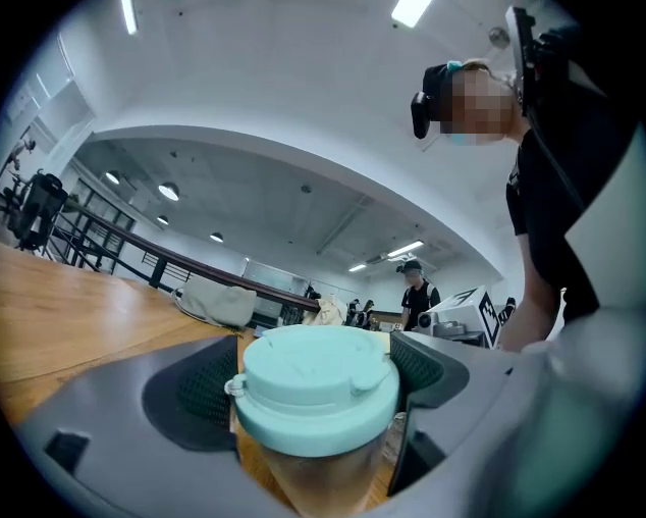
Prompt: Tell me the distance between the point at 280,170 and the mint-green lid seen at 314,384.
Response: 3.62 meters

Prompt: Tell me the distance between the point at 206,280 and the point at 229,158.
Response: 3.55 meters

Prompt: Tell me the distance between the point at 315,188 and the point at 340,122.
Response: 1.84 meters

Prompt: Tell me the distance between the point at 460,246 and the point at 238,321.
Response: 2.61 meters

